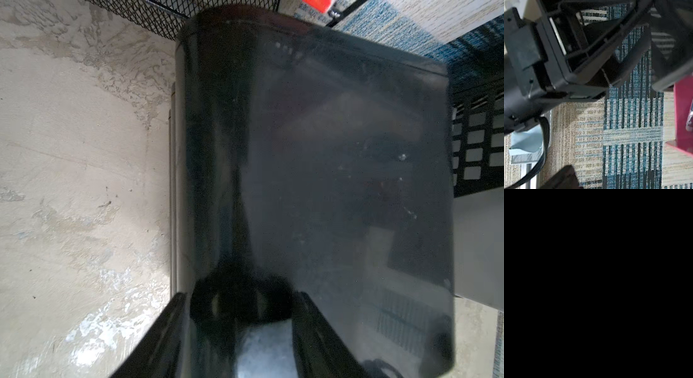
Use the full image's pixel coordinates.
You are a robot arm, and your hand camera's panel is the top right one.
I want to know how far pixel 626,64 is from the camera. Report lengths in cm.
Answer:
I'd say 23.5 centimetres.
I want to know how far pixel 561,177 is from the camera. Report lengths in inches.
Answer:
Its depth is about 4.1 inches.
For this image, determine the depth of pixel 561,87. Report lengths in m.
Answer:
0.183 metres, roughly.
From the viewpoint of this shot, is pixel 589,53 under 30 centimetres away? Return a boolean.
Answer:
true
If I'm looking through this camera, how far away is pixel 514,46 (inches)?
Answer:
That's 7.4 inches.
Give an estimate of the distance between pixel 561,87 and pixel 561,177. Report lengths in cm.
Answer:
Around 8.7 centimetres.
